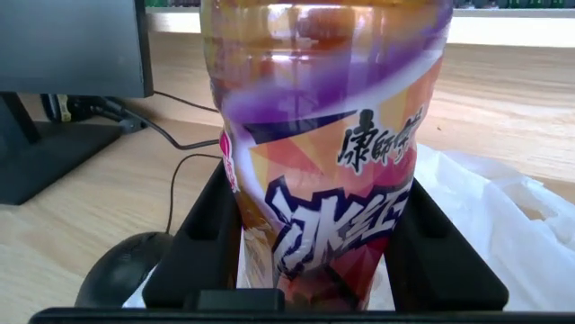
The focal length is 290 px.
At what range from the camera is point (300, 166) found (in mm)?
67

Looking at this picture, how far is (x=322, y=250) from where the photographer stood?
0.080 metres

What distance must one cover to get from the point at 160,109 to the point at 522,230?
1.622 feet

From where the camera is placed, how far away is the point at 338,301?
95 mm

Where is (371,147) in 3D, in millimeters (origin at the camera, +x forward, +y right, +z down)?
(66, 19, -4)

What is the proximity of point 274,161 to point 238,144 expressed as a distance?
10 millimetres

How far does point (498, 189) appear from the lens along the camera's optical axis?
0.214 m

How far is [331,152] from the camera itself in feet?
0.212

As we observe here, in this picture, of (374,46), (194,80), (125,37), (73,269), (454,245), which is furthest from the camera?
(194,80)

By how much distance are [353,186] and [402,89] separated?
2.4 centimetres

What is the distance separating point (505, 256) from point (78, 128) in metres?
0.550

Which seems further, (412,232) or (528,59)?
(528,59)

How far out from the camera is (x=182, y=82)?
0.464m

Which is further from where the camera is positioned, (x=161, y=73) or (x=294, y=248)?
(x=161, y=73)

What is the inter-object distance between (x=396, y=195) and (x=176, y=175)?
33.2 centimetres

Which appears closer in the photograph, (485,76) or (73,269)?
(73,269)

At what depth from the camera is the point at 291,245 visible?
0.264 feet

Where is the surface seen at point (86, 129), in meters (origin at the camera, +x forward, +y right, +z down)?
(0.457, -0.305, -0.054)

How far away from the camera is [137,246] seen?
232 mm

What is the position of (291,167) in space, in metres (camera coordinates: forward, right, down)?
(0.067, 0.002, 0.001)

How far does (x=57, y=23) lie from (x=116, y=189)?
0.592 ft

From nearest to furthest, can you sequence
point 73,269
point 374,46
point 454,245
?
point 374,46 < point 454,245 < point 73,269

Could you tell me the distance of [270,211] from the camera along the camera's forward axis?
76 mm
